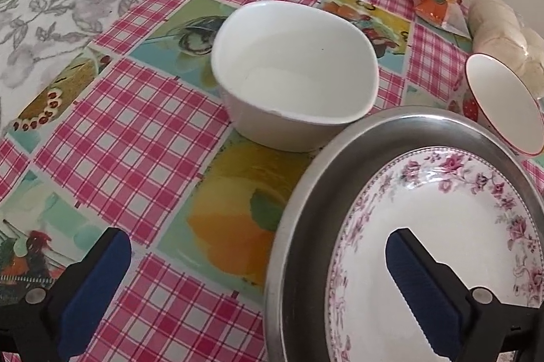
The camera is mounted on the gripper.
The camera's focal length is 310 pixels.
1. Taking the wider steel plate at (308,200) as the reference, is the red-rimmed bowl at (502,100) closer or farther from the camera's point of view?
farther
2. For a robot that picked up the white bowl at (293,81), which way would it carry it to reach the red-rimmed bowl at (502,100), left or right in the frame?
right
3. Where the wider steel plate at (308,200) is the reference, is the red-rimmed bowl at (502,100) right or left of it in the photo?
right
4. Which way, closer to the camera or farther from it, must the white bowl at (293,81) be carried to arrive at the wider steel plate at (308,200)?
closer
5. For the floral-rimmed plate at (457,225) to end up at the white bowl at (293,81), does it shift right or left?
left
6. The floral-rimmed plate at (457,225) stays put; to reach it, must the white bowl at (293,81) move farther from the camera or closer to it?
closer
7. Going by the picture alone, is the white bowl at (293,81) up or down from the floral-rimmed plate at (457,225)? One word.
up
